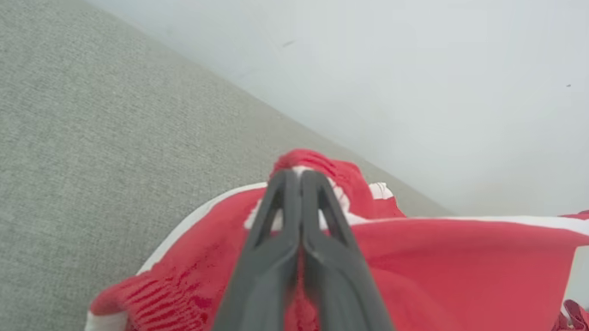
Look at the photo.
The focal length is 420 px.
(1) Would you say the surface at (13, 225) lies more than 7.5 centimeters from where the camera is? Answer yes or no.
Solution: Yes
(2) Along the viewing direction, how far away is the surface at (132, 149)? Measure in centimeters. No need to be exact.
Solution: 21 centimeters
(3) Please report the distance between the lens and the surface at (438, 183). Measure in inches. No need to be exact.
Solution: 29 inches
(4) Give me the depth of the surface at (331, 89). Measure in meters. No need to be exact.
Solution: 0.57 meters
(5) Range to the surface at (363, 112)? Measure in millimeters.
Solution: 602 millimeters
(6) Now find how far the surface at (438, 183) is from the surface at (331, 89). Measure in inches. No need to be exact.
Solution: 12 inches
